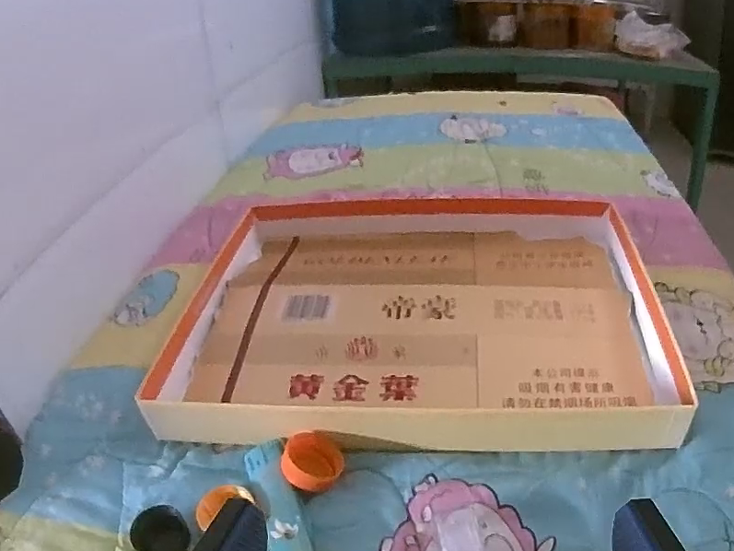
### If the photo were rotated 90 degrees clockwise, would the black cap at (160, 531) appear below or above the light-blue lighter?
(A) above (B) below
A

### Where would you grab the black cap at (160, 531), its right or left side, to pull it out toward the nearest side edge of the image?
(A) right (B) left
B

